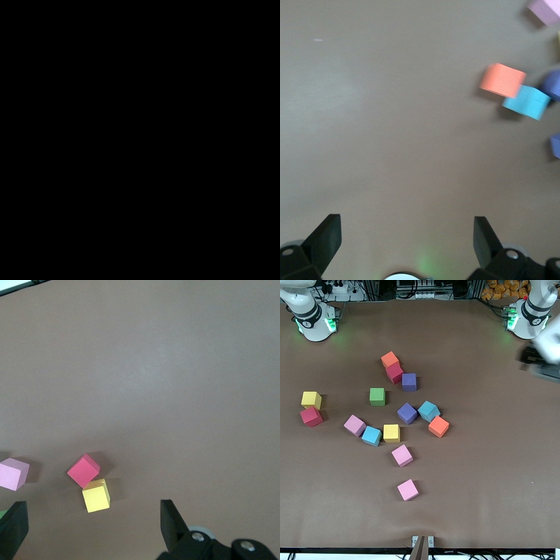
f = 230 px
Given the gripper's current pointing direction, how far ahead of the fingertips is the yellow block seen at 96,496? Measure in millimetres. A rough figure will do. 409 millimeters
